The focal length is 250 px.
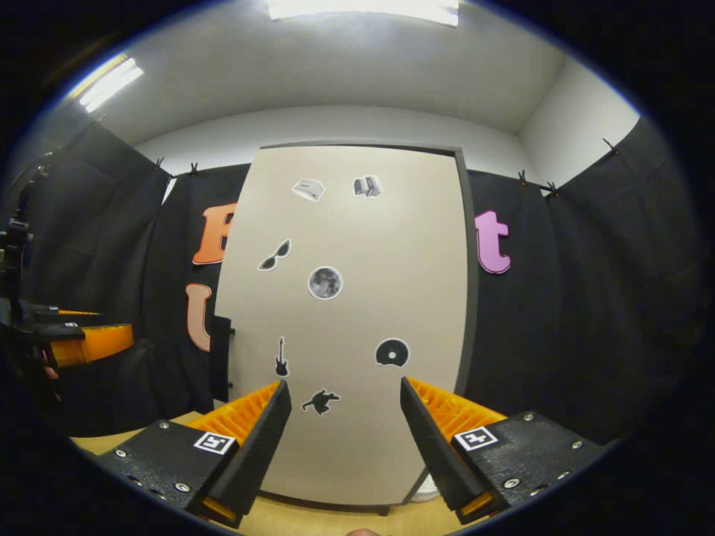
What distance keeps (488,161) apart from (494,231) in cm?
89.0

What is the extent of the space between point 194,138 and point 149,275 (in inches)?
58.19

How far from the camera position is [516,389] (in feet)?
2.295

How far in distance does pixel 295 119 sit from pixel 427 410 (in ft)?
6.392

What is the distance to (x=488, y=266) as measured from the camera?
33.66 inches

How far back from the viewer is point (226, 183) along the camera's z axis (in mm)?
789

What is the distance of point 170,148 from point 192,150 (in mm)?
275

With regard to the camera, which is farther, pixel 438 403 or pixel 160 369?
pixel 160 369

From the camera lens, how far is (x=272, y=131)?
135.3cm

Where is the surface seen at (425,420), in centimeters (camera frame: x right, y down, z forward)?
(3.5, 8.3, 8.9)

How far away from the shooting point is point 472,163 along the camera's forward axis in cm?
133.7

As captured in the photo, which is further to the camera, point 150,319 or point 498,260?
point 498,260

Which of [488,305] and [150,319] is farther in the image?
[488,305]

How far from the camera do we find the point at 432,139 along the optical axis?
137.0cm

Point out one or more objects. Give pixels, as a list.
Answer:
- cream cabinet door (377, 312)

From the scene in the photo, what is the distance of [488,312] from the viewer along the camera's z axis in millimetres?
803

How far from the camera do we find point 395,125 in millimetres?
1409

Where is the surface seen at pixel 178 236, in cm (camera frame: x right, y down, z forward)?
(-65.0, -13.8, 68.0)
